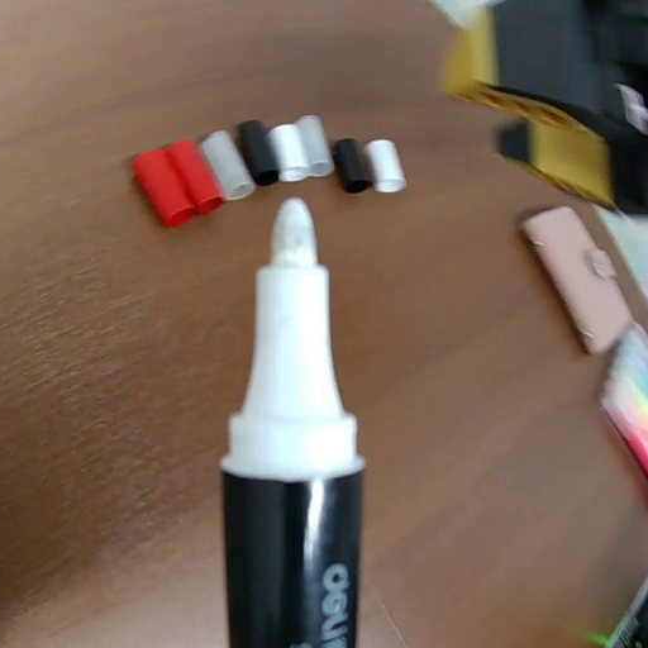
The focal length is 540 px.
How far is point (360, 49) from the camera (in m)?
0.33
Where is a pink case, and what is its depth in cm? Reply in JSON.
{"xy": [582, 271], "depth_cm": 34.2}
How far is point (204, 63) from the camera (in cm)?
27.1
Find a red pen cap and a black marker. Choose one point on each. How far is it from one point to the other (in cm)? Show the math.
Red pen cap: at (153, 170), depth ~ 22.1 cm
Black marker: at (294, 463), depth ~ 5.0 cm
Difference in the image plane ~ 13.0 cm
Depth difference = 22.1 - 5.0 = 17.1 cm
Total distance = sqrt(difference in the image plane**2 + depth difference**2) = sqrt(13.0**2 + 17.1**2) = 21.5 cm
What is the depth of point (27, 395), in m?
0.19
